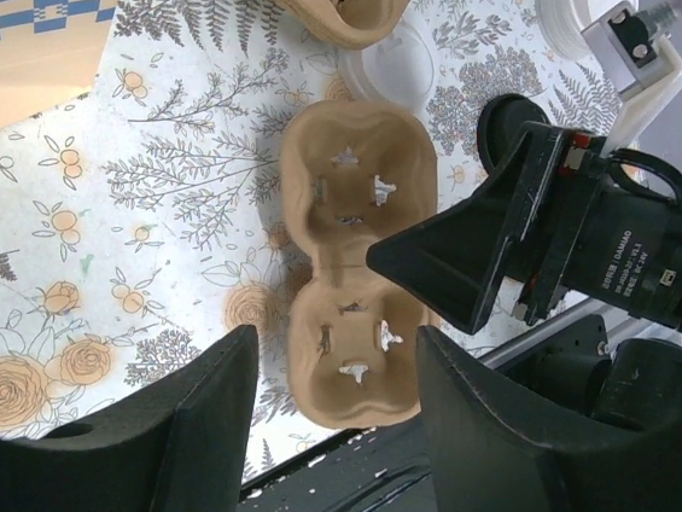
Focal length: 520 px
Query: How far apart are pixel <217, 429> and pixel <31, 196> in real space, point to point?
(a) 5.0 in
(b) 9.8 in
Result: b
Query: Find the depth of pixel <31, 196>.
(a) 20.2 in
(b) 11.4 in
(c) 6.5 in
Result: b
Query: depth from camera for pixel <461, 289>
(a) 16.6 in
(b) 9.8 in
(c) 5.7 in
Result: b
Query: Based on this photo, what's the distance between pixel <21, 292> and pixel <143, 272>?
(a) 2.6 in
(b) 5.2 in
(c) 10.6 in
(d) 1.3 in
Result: a
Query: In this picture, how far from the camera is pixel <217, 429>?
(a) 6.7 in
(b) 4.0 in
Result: b
